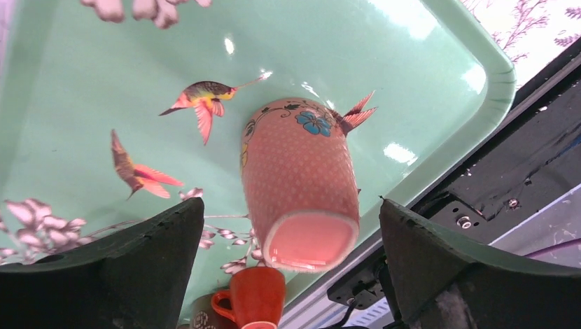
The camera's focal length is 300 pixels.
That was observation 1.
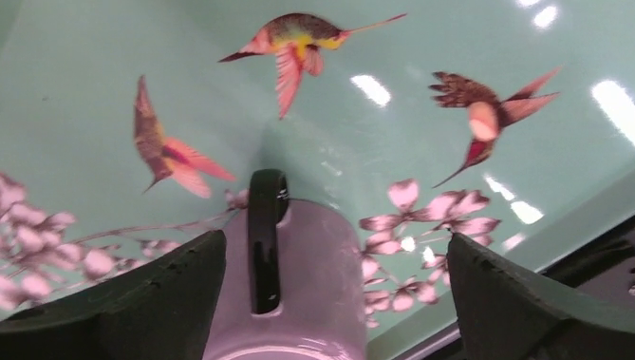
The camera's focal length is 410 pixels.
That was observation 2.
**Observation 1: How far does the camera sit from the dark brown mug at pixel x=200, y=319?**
0.34 m

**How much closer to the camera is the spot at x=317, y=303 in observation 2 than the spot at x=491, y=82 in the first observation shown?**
0.05 m

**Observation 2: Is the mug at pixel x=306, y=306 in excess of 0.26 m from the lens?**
Nope

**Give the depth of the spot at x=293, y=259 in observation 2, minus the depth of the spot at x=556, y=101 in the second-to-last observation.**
-0.06 m

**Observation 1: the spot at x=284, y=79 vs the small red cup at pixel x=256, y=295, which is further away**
The small red cup at pixel x=256, y=295

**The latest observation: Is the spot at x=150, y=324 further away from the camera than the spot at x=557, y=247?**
Nope

